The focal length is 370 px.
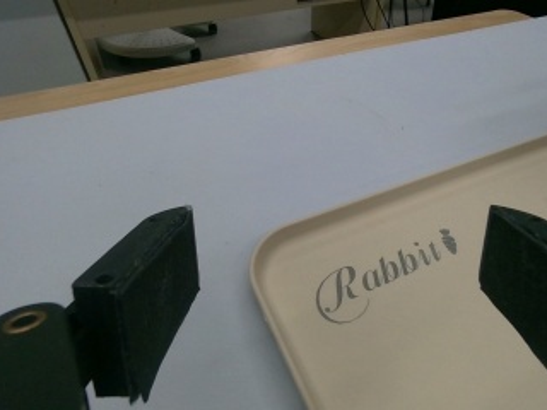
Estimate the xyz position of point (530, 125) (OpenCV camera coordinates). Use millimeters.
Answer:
(234, -72, 318)

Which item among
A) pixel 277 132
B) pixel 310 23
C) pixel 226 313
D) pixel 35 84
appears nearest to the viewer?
pixel 226 313

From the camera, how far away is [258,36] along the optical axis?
1.954 metres

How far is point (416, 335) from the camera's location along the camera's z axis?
0.186m

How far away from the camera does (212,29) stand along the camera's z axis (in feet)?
6.530

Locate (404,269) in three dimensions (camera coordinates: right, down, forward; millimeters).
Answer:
(78, 38, 215)

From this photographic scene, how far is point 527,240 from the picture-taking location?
7.7cm

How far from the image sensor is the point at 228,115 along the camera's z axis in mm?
349

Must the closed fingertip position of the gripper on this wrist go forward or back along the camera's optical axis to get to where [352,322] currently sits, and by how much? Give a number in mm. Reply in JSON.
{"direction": "forward", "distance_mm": 81}

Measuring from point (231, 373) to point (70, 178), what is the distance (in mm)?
201

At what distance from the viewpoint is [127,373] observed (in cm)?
6.9

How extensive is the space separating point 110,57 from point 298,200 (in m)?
1.852

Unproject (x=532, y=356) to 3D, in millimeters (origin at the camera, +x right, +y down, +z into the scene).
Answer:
(129, 75, 174)

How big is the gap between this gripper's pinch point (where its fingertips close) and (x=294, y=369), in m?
0.089

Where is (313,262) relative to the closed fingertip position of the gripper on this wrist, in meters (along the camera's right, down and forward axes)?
(0.006, 0.027, 0.110)

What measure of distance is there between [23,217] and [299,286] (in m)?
0.196

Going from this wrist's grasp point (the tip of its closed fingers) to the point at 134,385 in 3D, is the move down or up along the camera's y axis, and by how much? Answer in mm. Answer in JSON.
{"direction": "down", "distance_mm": 26}

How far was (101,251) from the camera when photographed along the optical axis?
0.236 m

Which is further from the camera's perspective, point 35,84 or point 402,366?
point 35,84

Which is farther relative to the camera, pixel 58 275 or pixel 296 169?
pixel 296 169

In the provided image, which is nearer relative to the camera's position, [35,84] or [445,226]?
[445,226]

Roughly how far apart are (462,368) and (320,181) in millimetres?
152

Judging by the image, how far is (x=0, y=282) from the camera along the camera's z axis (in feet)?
0.738

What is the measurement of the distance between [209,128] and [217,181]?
74 millimetres

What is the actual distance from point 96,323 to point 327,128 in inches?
11.20

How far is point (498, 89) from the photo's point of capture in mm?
367

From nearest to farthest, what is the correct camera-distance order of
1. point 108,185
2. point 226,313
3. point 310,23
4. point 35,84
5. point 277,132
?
1. point 226,313
2. point 108,185
3. point 277,132
4. point 35,84
5. point 310,23
